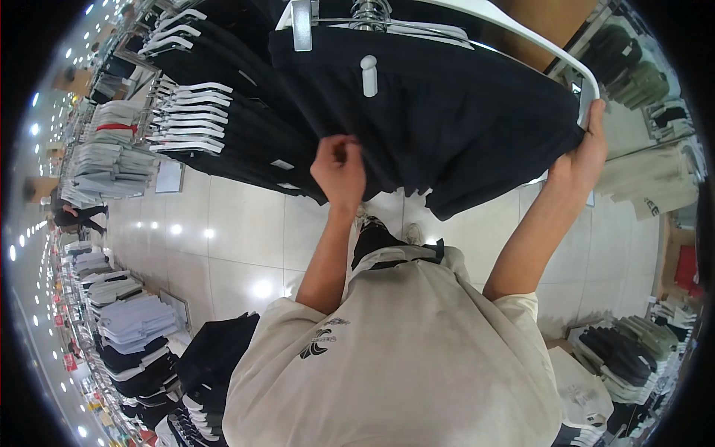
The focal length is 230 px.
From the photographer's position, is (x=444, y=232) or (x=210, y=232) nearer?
(x=444, y=232)

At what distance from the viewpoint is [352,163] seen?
0.32 metres

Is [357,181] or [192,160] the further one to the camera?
[192,160]

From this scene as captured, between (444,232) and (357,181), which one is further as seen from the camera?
(444,232)

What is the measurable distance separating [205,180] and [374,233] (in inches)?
67.02

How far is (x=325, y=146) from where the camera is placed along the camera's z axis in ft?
1.01

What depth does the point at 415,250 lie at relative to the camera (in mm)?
512

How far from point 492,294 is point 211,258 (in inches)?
78.66

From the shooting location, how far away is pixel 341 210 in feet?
1.12

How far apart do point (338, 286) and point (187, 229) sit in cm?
209.3

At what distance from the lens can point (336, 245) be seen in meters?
0.36

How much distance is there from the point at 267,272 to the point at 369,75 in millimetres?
1627

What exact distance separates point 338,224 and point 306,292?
0.13m

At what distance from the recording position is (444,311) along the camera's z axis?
0.31 meters

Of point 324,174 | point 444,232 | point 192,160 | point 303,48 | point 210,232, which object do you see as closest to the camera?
point 303,48

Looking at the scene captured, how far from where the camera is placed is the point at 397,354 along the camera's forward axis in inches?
8.76

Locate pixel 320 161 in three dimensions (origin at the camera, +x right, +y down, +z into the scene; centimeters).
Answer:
(-5.7, -10.1, 30.5)

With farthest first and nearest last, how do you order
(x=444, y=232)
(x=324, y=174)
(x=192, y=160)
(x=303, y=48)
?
1. (x=444, y=232)
2. (x=192, y=160)
3. (x=324, y=174)
4. (x=303, y=48)

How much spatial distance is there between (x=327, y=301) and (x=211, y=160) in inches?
18.41

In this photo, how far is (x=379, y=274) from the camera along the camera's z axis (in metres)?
0.41

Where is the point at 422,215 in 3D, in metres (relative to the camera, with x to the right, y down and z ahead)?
(0.390, -0.117, 1.437)

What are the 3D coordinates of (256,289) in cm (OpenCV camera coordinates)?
(-80.3, 42.8, 159.6)

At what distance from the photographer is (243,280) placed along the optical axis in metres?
1.59
